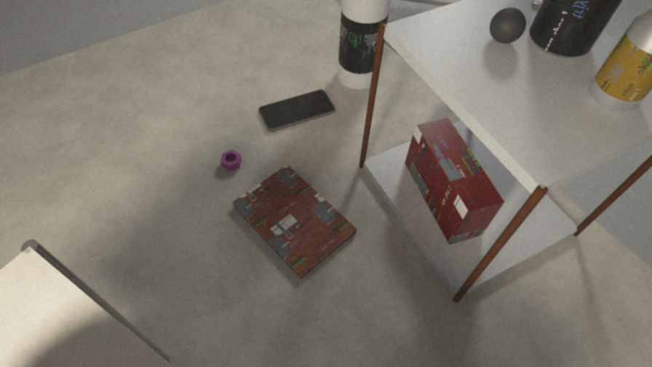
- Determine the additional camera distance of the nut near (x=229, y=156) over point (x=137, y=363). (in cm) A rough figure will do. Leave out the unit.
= 51
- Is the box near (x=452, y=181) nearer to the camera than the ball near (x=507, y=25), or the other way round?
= ball
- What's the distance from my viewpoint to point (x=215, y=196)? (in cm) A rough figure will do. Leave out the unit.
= 72
